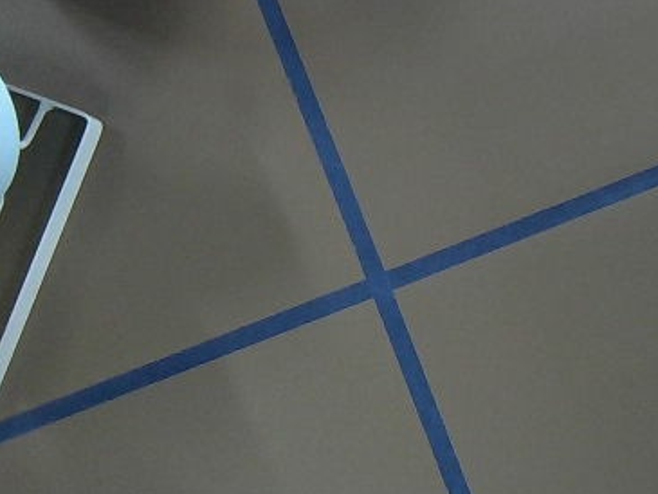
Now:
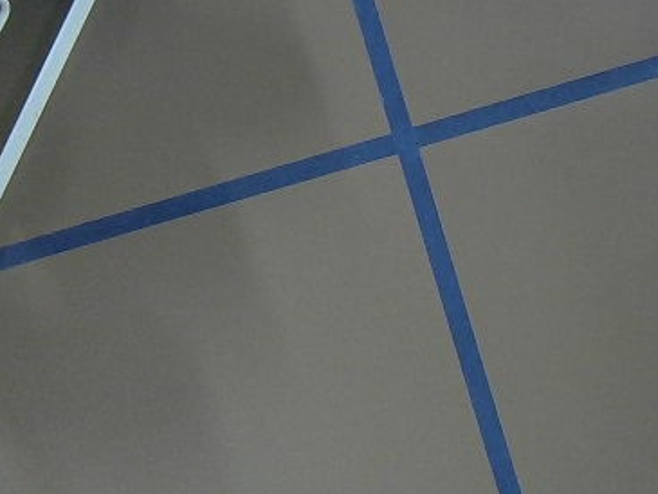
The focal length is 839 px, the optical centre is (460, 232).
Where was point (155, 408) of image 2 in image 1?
out of view
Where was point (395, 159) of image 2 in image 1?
[371, 303]
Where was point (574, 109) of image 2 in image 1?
[534, 241]
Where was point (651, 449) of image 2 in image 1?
out of view
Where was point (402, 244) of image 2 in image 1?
[384, 383]
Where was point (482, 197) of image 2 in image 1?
[455, 332]
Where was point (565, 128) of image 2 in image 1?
[527, 260]
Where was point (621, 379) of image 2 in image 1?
out of view
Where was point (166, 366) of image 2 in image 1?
out of view
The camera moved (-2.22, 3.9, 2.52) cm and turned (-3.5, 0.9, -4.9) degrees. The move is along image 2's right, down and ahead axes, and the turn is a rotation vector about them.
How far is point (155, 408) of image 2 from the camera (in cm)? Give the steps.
Same point in image 1: out of view, so can't triangulate
Depth ≈ 38.1 cm
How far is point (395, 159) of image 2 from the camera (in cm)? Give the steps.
Same point in image 1: (371, 303)
Lens distortion: small
Without the rotation = (371, 303) rotated by (3.5, -0.9, 4.9) degrees = (354, 243)
Disparity in y = 243 - 159 = 84 px
Pixels from centre = 243 - 232 = 11 px
Depth = (focal length · move down - pixels from centre · move ahead) / disparity = (839 · 3.9 - 11 · 2.52) / 84 = (3272.1 - 27.72) / 84 = 3244.38 / 84 = 38.6 cm
